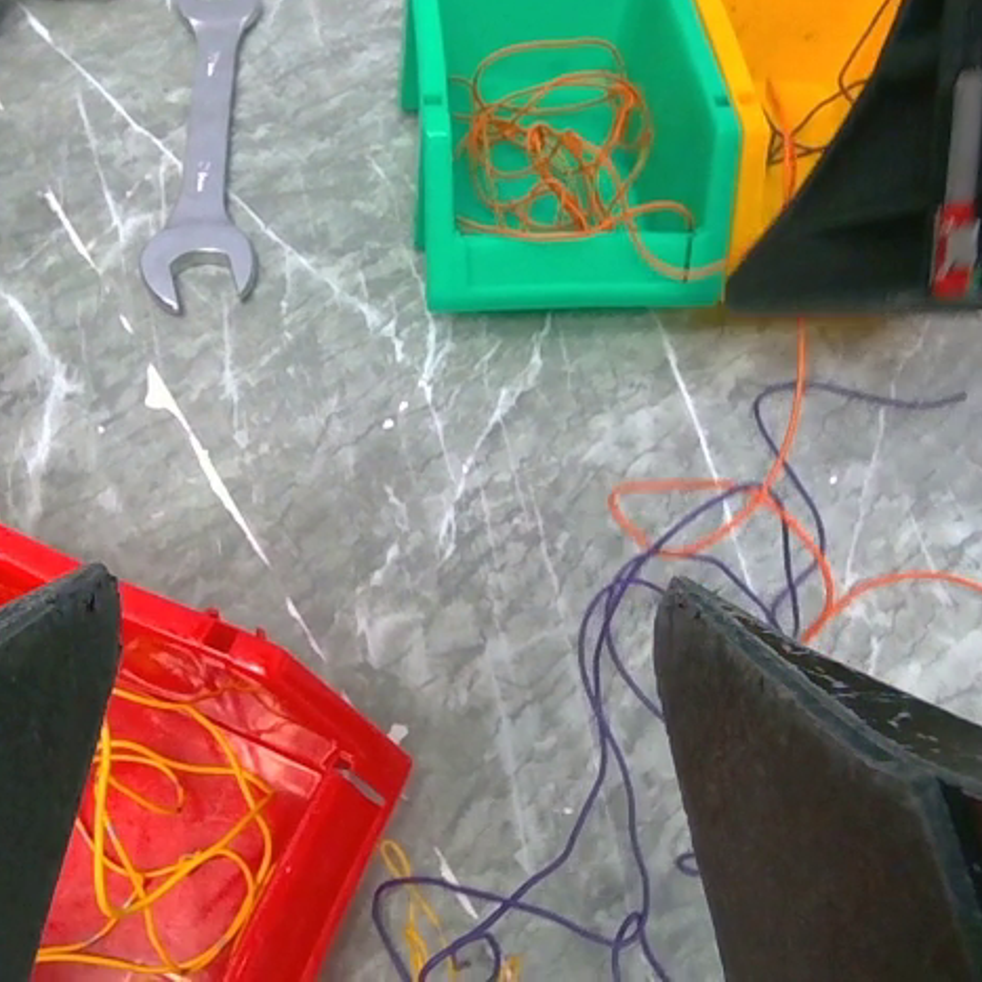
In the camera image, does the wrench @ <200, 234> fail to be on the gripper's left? No.
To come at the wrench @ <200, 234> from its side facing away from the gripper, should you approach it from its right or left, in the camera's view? Left.
